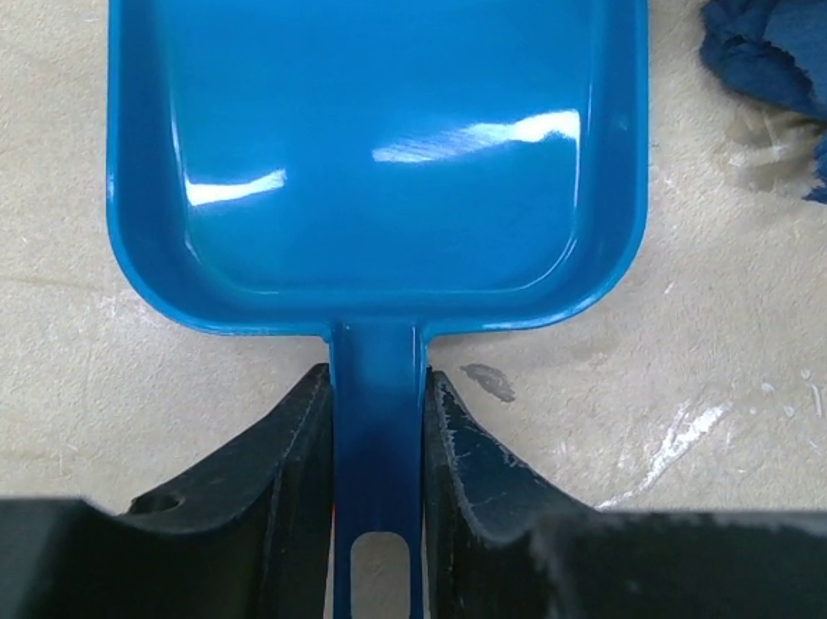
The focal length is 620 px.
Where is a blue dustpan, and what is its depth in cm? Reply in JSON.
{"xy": [379, 86], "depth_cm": 15.0}
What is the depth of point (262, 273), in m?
0.148
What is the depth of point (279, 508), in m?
0.077
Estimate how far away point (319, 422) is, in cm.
11.1
